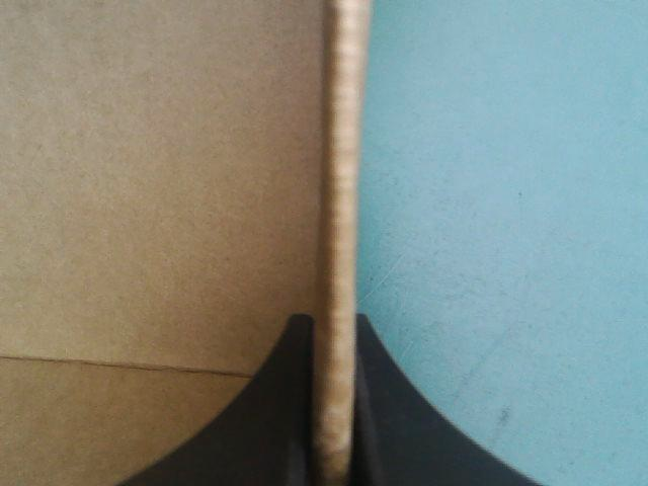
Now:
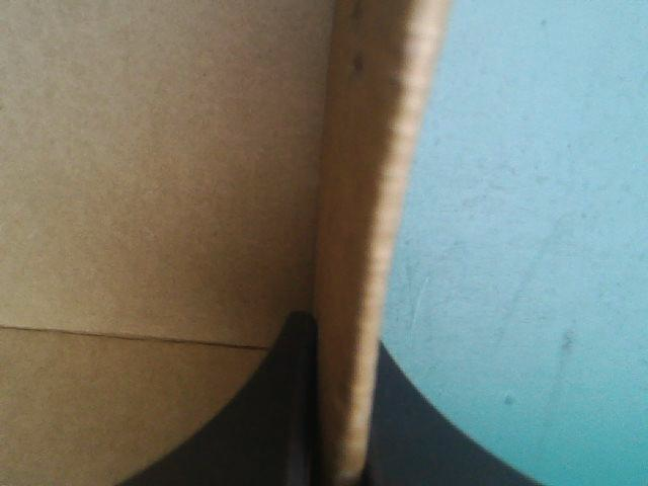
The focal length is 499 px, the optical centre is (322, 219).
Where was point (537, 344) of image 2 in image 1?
[481, 410]
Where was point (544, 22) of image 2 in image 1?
[519, 195]
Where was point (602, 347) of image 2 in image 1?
[532, 427]
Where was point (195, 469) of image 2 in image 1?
on the gripper
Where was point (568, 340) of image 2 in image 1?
[506, 414]
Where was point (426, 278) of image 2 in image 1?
[411, 341]
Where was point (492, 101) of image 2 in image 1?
[476, 236]
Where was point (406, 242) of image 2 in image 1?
[402, 313]
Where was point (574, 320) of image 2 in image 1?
[512, 400]
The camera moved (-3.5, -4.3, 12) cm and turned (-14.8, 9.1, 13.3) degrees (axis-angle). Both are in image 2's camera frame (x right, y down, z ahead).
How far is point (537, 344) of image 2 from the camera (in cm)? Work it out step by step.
In image 1: (481, 410)
Lens distortion: small
With the camera's turn undone = (481, 410) rotated by (14.8, -9.1, -13.3) degrees = (413, 241)
Disparity in x = 413 - 537 = -124 px
Pixels from centre = 413 - 322 = 91 px
Depth = (focal length · move right - pixels from centre · move ahead) / disparity = (499 · (-3.5) - 91 · 12) / (-124) = (-1746.5 - 1092) / (-124) = -2838.5 / (-124) = 22.9 cm
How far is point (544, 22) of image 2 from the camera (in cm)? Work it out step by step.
In image 1: (519, 195)
Lens distortion: small
With the camera's turn undone = (519, 195) rotated by (14.8, -9.1, -13.3) degrees = (415, 29)
Disparity in x = 415 - 544 = -129 px
Pixels from centre = 415 - 322 = 93 px
Depth = (focal length · move right - pixels from centre · move ahead) / disparity = (499 · (-3.5) - 93 · 12) / (-129) = (-1746.5 - 1116) / (-129) = -2862.5 / (-129) = 22.2 cm
